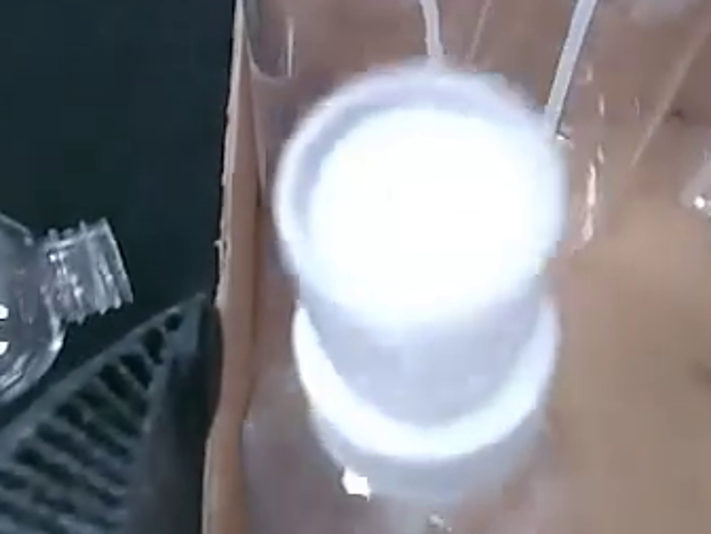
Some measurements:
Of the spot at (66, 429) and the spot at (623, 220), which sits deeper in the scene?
the spot at (623, 220)
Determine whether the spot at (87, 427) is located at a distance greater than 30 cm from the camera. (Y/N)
N
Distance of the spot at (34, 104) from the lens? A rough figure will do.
23 cm
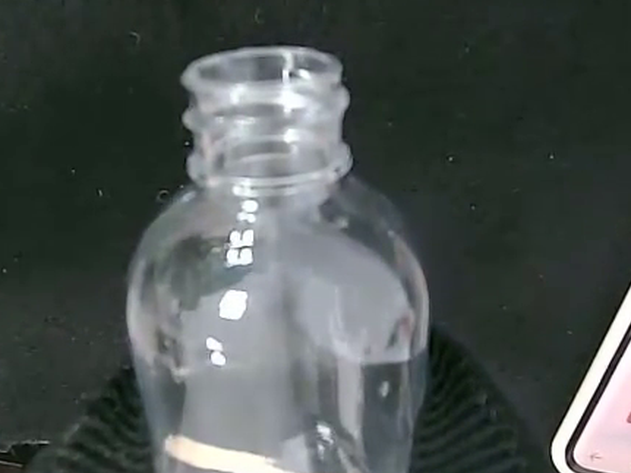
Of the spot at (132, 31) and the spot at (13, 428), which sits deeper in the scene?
the spot at (13, 428)
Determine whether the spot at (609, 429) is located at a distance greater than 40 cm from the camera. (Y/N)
N
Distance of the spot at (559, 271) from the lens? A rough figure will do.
19 cm
